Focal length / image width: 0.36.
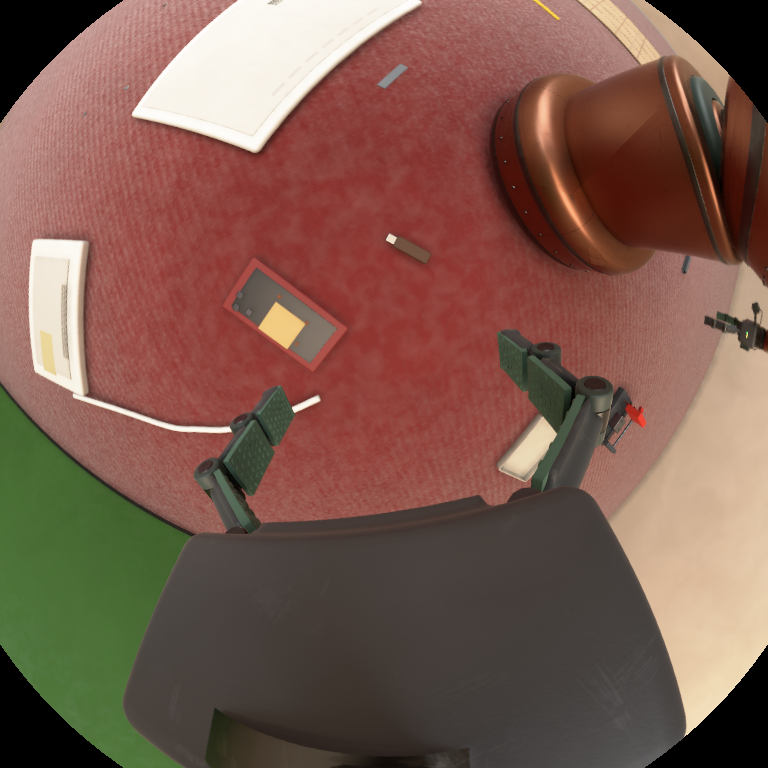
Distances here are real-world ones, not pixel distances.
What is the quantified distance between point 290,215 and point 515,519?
60.9cm

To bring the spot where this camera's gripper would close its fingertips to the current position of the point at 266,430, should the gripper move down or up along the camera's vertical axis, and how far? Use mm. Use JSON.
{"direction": "down", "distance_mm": 32}

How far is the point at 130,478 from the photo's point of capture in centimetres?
67.0

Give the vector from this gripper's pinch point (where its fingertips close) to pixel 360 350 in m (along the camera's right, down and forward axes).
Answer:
(-0.055, -0.069, 0.447)

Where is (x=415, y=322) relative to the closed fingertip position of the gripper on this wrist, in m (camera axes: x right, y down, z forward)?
(0.067, -0.132, 0.438)

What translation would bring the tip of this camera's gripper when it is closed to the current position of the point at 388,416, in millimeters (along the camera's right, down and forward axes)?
(8, 86, 526)

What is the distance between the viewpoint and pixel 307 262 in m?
0.524

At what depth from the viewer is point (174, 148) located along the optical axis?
34.4cm

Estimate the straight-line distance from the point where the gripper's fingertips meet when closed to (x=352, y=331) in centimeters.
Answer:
44.7

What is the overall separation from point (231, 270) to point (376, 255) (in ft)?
1.026

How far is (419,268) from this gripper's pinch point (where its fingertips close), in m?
0.465

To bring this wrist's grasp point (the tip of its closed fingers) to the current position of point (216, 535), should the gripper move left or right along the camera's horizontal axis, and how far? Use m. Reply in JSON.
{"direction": "left", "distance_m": 0.042}

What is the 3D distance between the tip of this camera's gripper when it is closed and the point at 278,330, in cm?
46.3

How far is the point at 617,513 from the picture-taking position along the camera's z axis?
1245mm

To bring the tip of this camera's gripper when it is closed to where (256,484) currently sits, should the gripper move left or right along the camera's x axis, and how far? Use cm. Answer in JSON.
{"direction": "left", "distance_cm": 6.7}

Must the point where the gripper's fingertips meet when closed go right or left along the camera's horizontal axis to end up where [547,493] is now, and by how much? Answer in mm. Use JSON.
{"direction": "right", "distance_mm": 26}

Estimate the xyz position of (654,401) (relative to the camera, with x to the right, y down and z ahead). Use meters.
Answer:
(1.301, 0.084, 0.895)

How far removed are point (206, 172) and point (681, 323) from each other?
5.949 ft

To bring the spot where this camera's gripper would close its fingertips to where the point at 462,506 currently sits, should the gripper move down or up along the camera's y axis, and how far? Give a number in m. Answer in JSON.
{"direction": "down", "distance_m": 0.029}

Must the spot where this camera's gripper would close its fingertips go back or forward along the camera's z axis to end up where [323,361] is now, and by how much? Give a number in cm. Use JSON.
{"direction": "forward", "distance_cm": 44.5}
